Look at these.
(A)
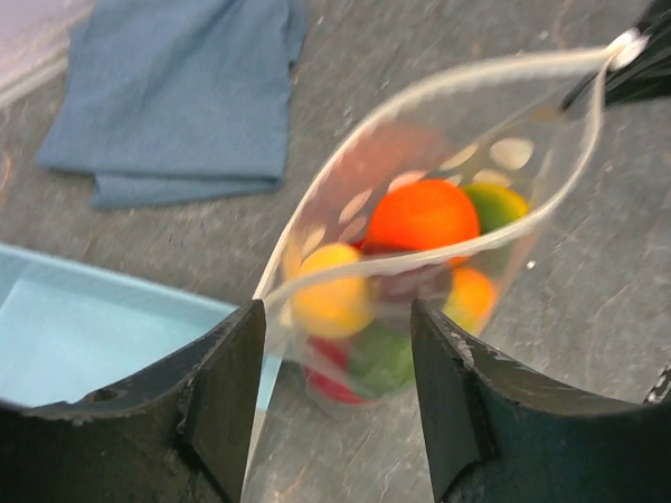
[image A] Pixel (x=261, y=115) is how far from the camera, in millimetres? 485 millimetres.
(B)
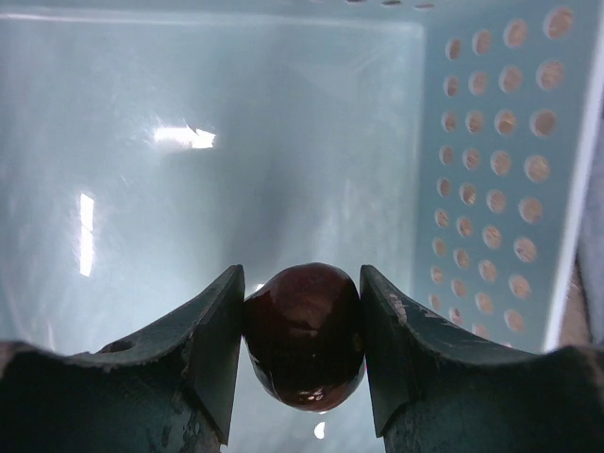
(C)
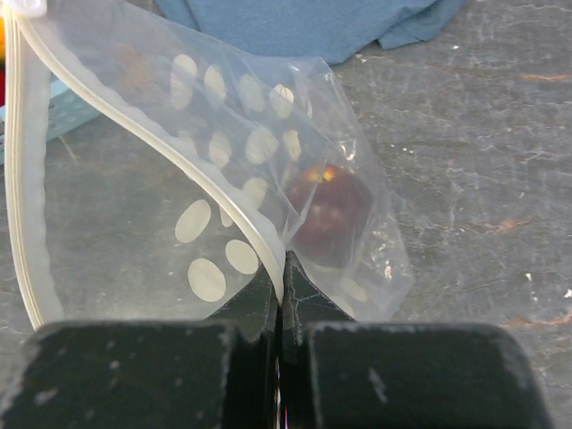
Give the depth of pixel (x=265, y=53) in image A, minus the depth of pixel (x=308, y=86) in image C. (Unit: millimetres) 151 millimetres.
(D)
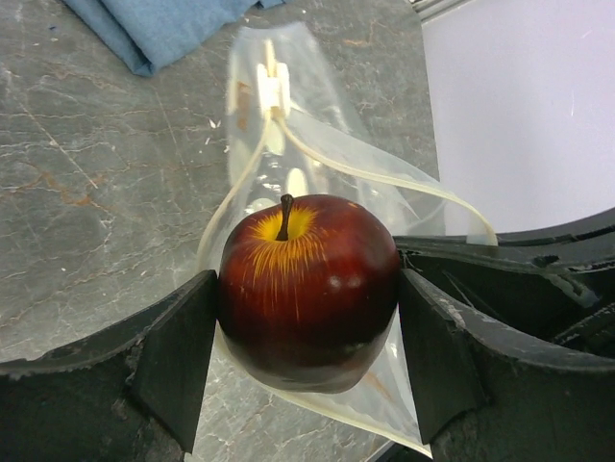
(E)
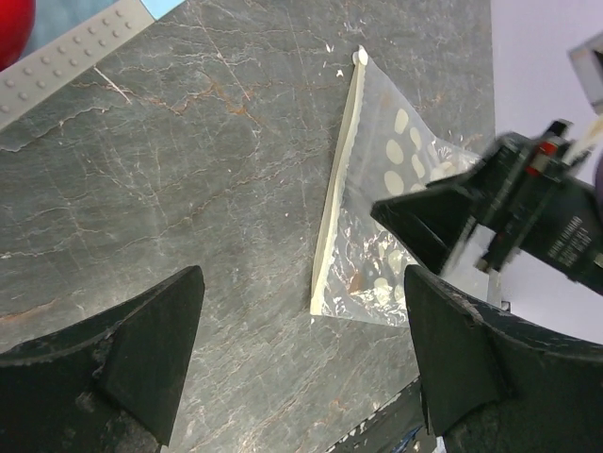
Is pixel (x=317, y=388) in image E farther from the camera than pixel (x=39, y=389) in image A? Nope.
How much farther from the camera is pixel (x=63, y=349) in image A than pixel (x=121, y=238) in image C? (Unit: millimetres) 65 millimetres.
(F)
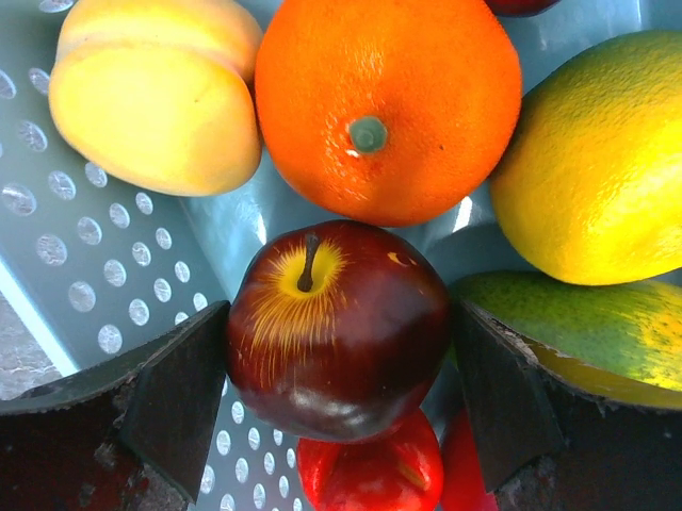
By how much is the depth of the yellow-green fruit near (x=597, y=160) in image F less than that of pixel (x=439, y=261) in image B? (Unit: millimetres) 72 millimetres.
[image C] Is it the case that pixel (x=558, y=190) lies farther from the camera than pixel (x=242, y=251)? Yep.
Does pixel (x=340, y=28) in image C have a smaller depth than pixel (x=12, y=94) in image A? Yep.
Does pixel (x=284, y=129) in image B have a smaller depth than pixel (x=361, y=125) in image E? Yep.
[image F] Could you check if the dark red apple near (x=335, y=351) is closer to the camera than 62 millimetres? Nope.
